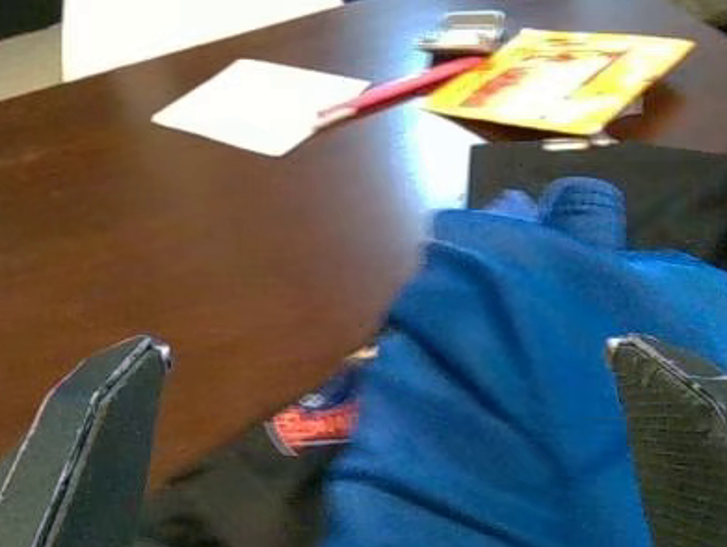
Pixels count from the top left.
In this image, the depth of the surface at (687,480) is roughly 9.2 centimeters.
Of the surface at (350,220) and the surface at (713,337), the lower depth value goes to the surface at (713,337).
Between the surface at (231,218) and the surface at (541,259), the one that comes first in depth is the surface at (541,259).
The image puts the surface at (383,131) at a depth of 50.5 centimeters.
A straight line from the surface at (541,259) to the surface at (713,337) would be 5.4 centimeters long.
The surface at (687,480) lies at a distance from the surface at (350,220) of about 35.1 centimeters.
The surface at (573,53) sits 51.7 centimeters from the camera.
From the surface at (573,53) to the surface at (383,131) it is 14.0 centimeters.
